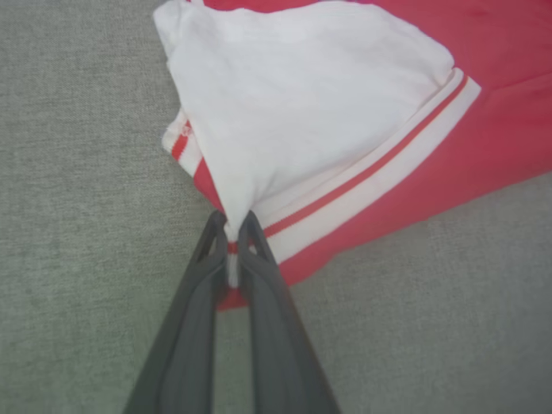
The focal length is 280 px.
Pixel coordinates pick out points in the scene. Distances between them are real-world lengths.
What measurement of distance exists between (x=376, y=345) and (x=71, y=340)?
13.4cm

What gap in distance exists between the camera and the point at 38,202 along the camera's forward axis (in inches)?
4.37

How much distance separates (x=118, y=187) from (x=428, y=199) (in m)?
0.147

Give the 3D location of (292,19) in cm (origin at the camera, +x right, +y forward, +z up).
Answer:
(0.9, 14.5, 9.9)

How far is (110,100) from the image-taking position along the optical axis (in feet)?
0.417

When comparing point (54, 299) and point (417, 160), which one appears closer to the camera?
point (54, 299)

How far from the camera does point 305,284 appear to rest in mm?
133

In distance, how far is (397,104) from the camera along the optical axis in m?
0.143

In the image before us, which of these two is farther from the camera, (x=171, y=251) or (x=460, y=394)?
(x=460, y=394)

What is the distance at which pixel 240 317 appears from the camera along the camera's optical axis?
4.91 inches

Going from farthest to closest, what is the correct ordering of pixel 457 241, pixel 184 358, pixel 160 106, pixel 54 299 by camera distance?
pixel 457 241 → pixel 160 106 → pixel 54 299 → pixel 184 358

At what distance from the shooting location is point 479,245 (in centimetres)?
15.9

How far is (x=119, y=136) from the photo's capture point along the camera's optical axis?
12.4 cm

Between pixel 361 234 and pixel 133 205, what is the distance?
0.104 meters

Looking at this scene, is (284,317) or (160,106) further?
(160,106)

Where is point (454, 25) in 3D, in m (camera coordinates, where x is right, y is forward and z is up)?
(0.114, 0.184, 0.116)

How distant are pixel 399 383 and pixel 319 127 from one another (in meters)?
0.125

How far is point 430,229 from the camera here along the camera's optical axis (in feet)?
0.502

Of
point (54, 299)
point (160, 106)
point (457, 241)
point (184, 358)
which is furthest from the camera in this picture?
point (457, 241)

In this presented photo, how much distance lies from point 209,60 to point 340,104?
65mm

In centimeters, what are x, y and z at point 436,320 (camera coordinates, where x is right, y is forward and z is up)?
(7.9, 14.8, -5.6)

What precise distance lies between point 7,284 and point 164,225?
69 millimetres

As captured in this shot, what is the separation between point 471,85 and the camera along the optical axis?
16.2cm
